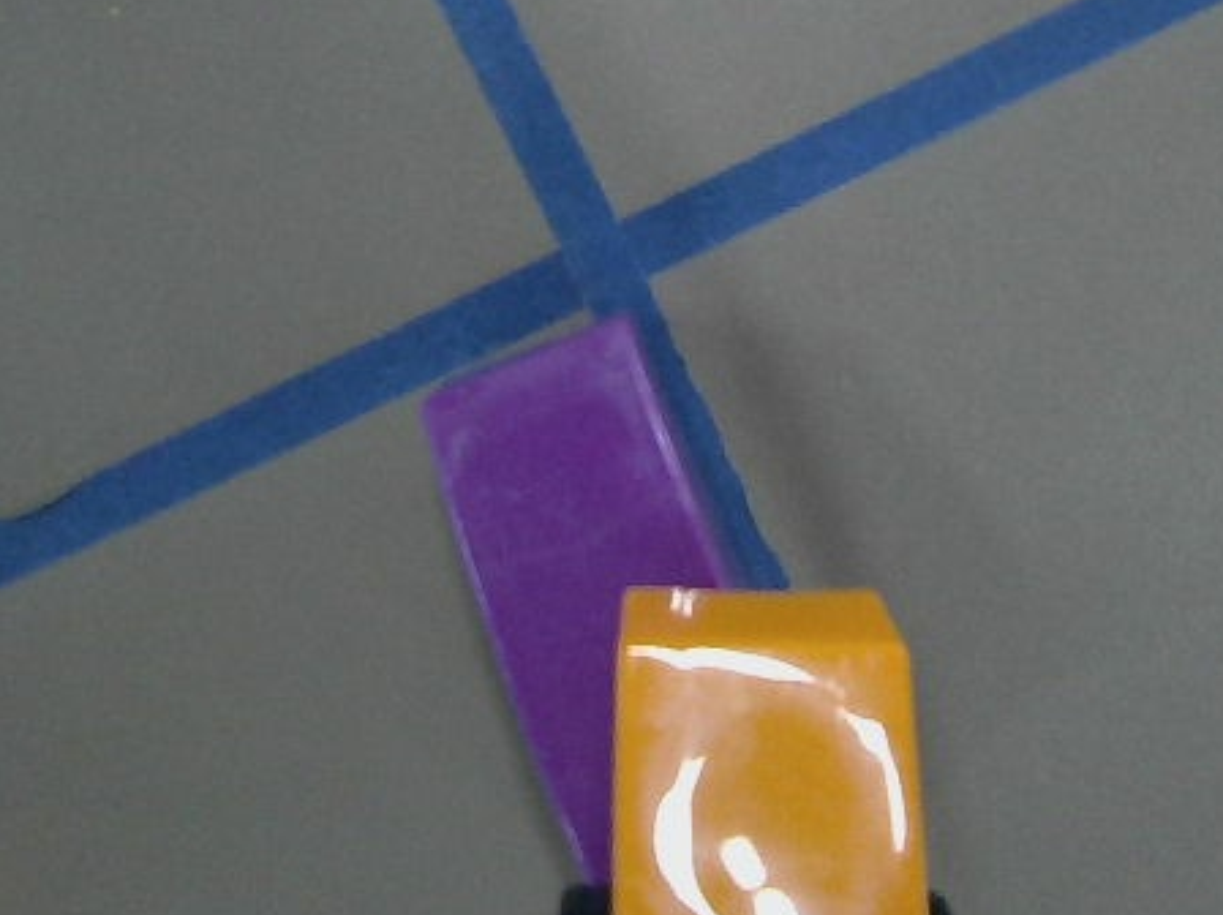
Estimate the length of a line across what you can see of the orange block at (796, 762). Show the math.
Real size ≈ 3.1 cm
Edge pixels: (616, 762), (916, 762)
Size in the image = 916 − 616 = 300 px
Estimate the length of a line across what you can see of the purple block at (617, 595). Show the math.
Real size ≈ 3.4 cm
Edge pixels: (495, 637), (722, 561)
Size in the image = √((722 − 495)² + (637 − 561)²) = 239 px
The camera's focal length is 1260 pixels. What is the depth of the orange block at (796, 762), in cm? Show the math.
Distance = focal length × real size ÷ size in the image = 1260 × 3.1 ÷ 300 = 13.0 cm
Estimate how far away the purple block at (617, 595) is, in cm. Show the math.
Distance = focal length × real size ÷ size in the image = 1260 × 3.4 ÷ 239 = 17.9 cm
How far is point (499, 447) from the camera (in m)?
0.175
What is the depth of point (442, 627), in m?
0.196
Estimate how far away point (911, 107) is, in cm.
19.4
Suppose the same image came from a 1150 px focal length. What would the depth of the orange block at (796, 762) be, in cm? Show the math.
Distance = focal length × real size ÷ size in the image = 1150 × 3.1 ÷ 300 = 11.9 cm
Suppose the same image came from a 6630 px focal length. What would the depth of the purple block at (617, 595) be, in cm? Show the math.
Distance = focal length × real size ÷ size in the image = 6630 × 3.4 ÷ 239 = 94.3 cm
